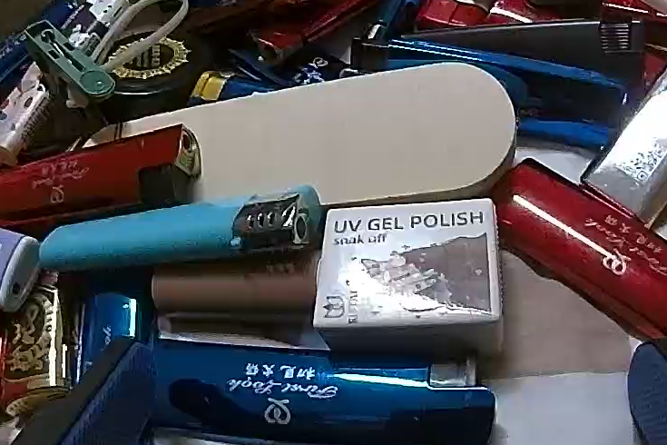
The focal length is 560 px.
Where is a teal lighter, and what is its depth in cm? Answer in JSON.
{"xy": [182, 233], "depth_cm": 12.5}
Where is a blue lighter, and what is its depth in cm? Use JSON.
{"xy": [328, 397], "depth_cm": 10.9}
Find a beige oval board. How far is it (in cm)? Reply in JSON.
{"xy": [355, 137], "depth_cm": 13.7}
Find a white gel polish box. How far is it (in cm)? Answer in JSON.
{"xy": [409, 274], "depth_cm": 11.5}
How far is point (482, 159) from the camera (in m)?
0.130
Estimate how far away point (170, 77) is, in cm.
17.4
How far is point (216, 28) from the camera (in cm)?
19.7
